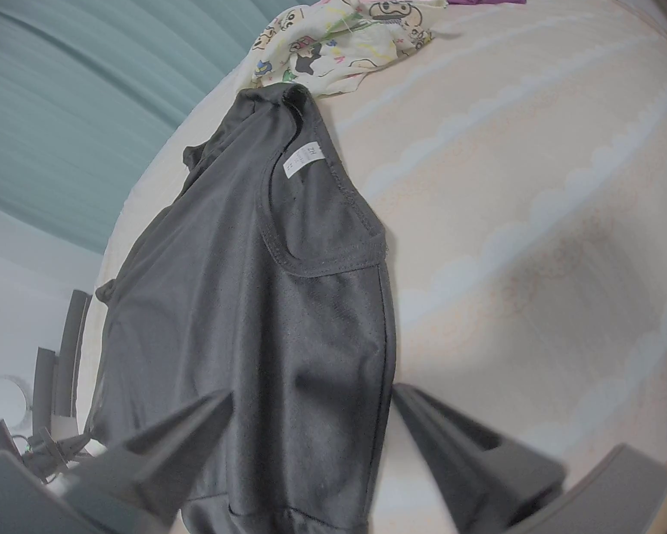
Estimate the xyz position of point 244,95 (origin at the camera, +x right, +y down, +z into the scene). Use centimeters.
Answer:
(-11.5, -24.1, 25.0)

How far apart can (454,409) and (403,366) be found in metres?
0.028

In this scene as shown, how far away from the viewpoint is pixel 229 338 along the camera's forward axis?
0.464ft

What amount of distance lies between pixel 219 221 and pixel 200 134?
45.4cm

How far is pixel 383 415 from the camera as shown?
0.084m

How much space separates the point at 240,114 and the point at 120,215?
128.0 centimetres

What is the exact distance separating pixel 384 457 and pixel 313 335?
68 mm

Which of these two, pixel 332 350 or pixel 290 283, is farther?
pixel 290 283

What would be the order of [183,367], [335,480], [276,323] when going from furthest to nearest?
[183,367] > [276,323] > [335,480]

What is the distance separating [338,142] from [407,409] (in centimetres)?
18.2

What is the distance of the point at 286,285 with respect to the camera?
0.136m

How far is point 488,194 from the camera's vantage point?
100 millimetres

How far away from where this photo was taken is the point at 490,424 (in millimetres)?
66

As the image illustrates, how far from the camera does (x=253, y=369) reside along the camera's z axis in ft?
0.377

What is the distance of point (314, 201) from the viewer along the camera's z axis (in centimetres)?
15.1

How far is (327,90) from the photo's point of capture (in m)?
0.197

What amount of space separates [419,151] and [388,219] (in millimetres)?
52

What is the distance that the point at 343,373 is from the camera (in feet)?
0.321

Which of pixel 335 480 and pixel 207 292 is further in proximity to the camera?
pixel 207 292

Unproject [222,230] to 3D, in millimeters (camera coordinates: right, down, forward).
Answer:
(-103, -35, 192)

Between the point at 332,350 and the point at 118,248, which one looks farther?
the point at 118,248

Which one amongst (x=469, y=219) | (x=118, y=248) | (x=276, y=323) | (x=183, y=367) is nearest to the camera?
(x=469, y=219)

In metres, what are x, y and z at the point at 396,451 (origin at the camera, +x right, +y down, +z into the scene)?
(0.029, 0.078, 0.077)
